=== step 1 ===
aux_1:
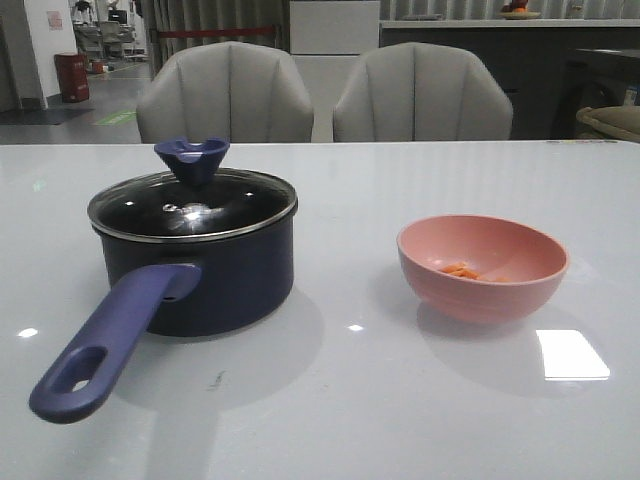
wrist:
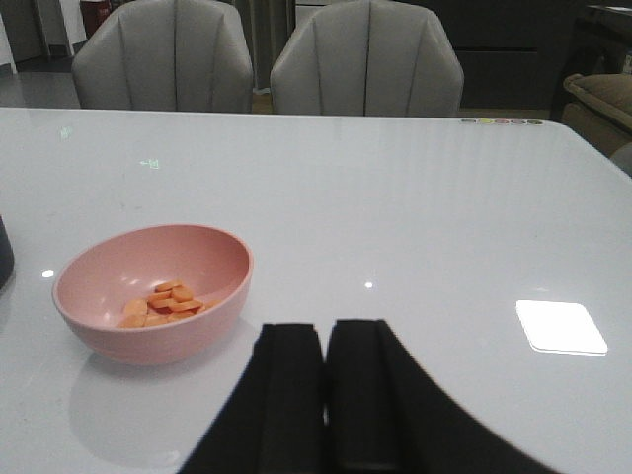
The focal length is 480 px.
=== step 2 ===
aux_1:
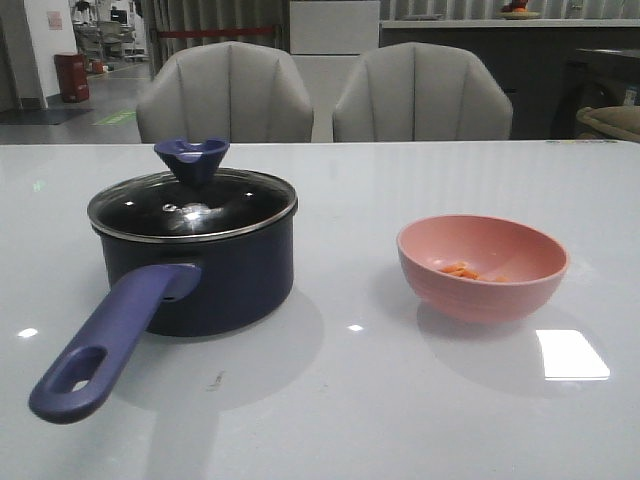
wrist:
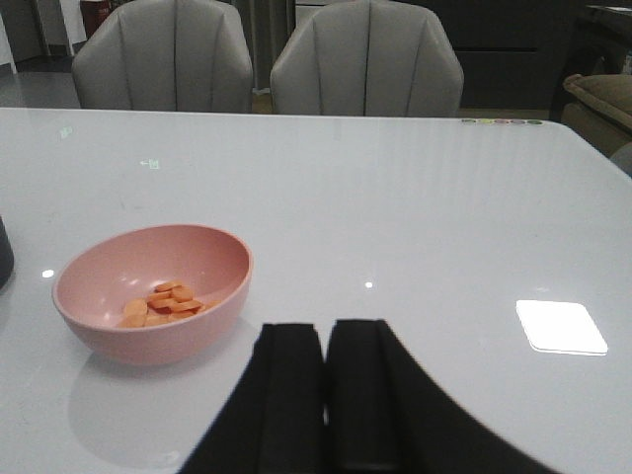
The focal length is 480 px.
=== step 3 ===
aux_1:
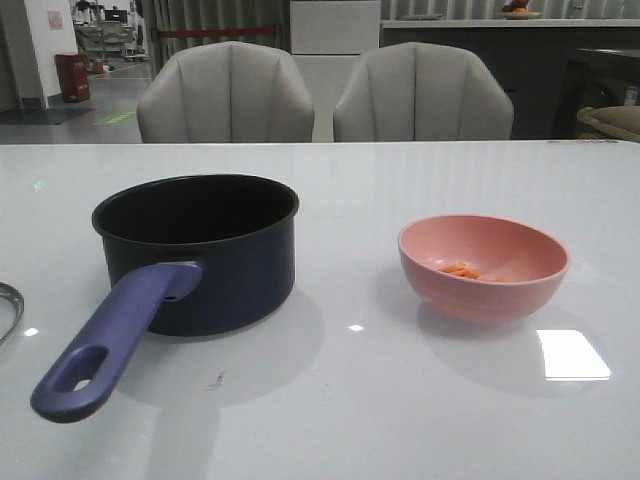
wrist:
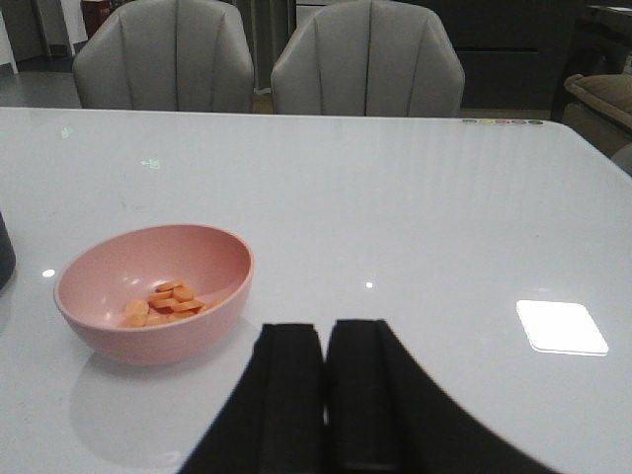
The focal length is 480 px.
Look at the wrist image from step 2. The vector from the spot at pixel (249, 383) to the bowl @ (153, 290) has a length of 12.8 in.
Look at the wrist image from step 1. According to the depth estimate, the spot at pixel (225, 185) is 24.6 in from the camera.
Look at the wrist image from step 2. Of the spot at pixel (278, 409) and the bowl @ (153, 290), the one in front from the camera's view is the spot at pixel (278, 409).
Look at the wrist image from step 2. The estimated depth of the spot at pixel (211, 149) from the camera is 29.7 in.
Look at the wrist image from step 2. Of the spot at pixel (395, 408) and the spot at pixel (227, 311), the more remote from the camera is the spot at pixel (227, 311).
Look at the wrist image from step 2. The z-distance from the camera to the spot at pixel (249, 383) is 3.4 in.
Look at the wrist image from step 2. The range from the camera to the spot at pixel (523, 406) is 12.2 in.
